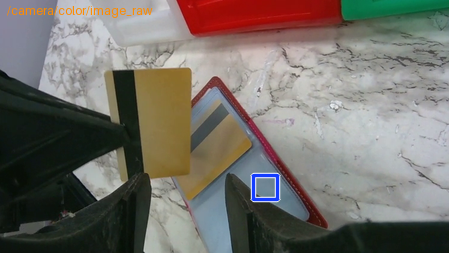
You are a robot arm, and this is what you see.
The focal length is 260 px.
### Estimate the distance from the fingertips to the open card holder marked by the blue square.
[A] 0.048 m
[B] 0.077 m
B

